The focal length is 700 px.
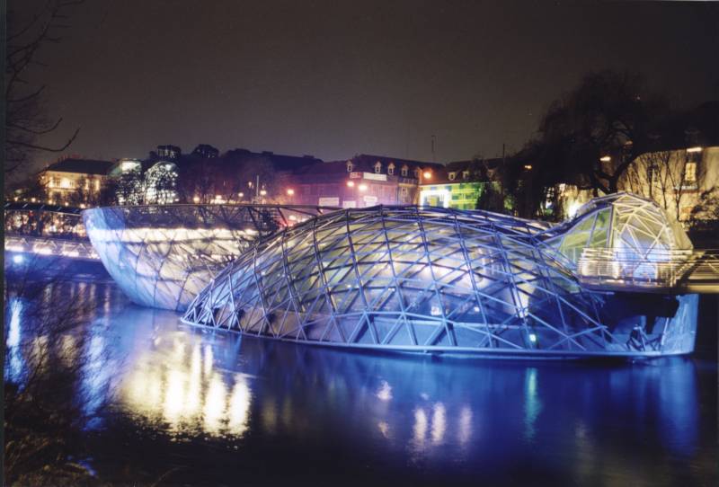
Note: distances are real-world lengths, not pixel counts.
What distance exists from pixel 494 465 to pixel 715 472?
425cm

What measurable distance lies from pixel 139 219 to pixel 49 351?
2132 centimetres

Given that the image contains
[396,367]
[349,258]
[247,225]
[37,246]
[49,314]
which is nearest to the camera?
[49,314]

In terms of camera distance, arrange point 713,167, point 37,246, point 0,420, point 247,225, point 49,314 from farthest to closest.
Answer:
point 37,246 → point 713,167 → point 247,225 → point 49,314 → point 0,420

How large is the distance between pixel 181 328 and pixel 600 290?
55.6 feet

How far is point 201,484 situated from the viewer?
1200 cm

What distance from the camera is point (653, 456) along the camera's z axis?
557 inches

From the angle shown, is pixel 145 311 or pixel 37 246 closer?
pixel 145 311

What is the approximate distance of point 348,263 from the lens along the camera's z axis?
25.8 meters

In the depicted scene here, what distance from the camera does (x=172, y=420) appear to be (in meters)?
15.6

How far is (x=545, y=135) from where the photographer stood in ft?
139

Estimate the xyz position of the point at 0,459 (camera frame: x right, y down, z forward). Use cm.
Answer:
(-407, 245, 789)

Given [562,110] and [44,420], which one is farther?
[562,110]

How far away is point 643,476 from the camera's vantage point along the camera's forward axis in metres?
13.0

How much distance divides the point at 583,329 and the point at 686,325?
5.42 meters

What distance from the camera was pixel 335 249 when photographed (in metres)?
26.9

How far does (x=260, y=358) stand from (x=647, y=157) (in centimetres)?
2891

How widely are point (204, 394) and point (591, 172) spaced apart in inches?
1171

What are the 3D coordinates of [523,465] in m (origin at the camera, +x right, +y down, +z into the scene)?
(3.14, 4.26, 13.34)

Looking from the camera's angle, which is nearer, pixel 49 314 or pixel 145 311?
pixel 49 314

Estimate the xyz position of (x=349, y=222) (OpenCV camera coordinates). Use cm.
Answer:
(-42, -86, 2834)

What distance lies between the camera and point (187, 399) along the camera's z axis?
17.5m

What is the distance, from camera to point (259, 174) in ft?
262
